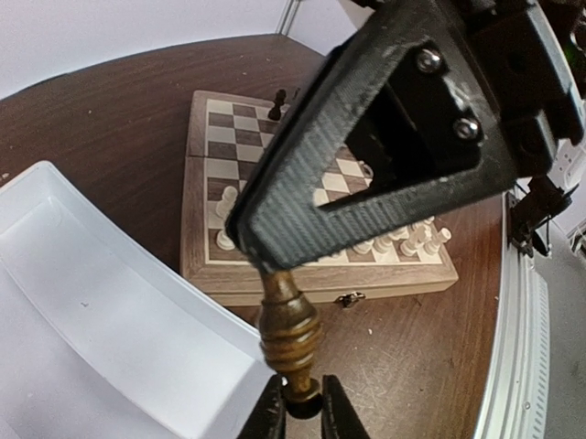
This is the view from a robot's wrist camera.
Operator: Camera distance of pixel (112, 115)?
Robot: 317 mm.
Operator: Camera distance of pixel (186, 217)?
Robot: 240 mm.
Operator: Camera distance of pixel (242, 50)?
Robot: 566 mm.
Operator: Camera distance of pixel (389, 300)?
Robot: 294 mm.
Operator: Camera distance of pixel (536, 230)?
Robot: 537 mm.
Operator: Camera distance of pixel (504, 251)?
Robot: 444 mm.
